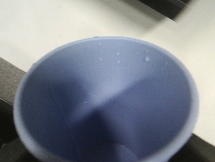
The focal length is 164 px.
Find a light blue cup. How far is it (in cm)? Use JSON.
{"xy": [107, 101], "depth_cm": 13.4}
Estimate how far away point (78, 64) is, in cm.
10.9
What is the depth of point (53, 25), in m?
0.349
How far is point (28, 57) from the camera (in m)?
0.417
